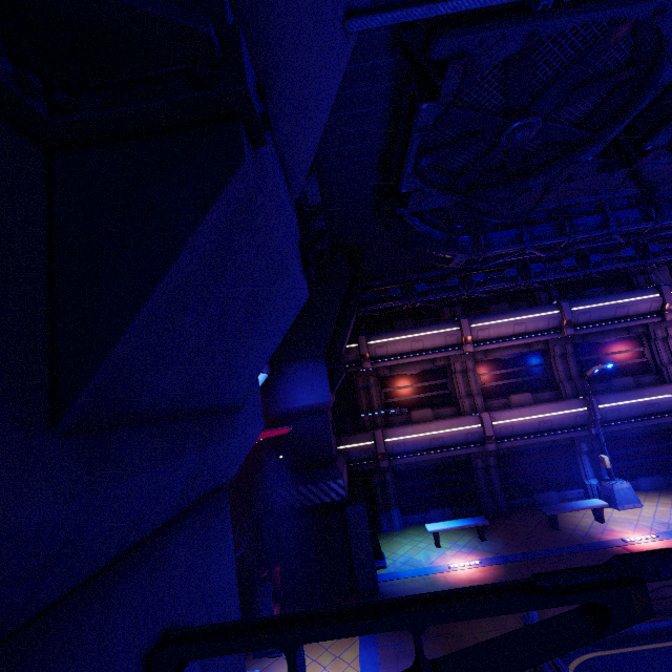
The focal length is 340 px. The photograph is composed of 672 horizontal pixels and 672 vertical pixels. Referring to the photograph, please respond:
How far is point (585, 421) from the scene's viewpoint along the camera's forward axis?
15.7 m

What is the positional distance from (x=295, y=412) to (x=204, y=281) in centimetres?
1233

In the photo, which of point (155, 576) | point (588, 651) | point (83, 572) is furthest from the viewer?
point (588, 651)

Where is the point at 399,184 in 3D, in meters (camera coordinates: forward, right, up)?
(8.38, 1.58, 3.79)

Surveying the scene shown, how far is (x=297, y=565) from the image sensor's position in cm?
1167

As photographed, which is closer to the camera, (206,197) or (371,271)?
(206,197)

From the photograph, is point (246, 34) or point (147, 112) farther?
point (246, 34)

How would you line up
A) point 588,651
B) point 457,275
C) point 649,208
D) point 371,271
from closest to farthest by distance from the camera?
1. point 588,651
2. point 649,208
3. point 457,275
4. point 371,271

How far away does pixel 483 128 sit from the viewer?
713 cm

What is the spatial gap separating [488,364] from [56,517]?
18639 mm

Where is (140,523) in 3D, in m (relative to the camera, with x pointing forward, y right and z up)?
(1.48, -0.86, -0.83)

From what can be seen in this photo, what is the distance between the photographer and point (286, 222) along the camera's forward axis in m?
1.93

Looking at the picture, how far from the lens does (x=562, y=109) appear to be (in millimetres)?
7117

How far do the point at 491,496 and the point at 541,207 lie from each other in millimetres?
13004

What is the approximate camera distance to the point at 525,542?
42.5ft

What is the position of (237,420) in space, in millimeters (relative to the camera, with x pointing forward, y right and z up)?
(2502, -731, -629)

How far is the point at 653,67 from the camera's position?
637 centimetres

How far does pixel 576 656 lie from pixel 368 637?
504 centimetres

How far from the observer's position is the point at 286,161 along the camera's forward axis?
7.72 feet

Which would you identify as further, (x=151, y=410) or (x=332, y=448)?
(x=332, y=448)

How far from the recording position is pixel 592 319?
16453mm

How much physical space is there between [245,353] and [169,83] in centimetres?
135

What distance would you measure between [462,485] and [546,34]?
16797 millimetres
